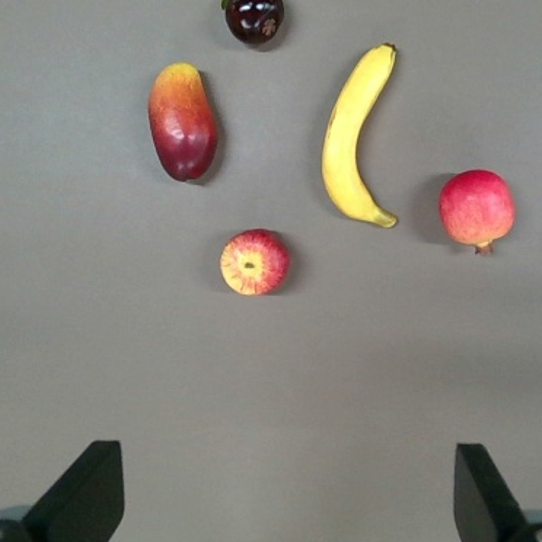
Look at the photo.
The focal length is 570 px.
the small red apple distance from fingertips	0.42 m
